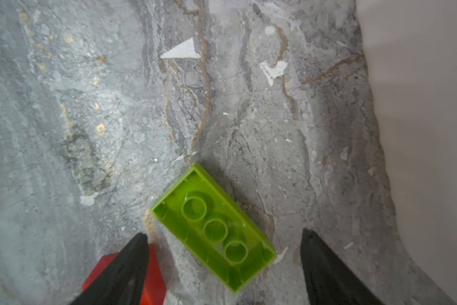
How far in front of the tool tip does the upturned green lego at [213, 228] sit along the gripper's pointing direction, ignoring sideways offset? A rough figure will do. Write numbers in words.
fourteen millimetres

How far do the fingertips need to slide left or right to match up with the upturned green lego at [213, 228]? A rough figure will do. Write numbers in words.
seven millimetres left

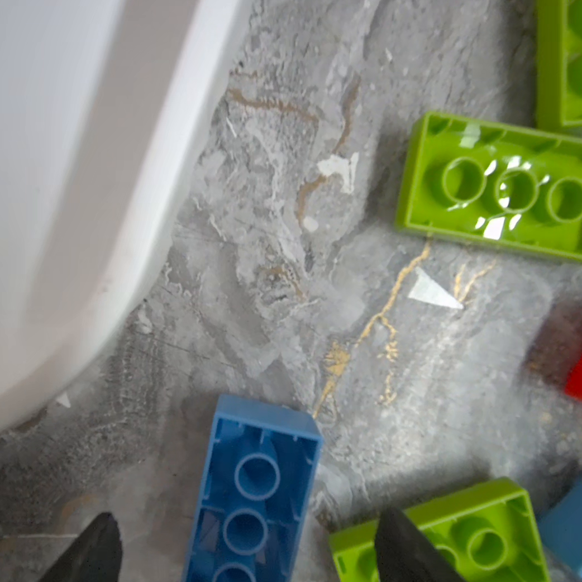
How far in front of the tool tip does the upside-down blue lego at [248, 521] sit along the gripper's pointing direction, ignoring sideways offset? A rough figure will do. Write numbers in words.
thirteen millimetres

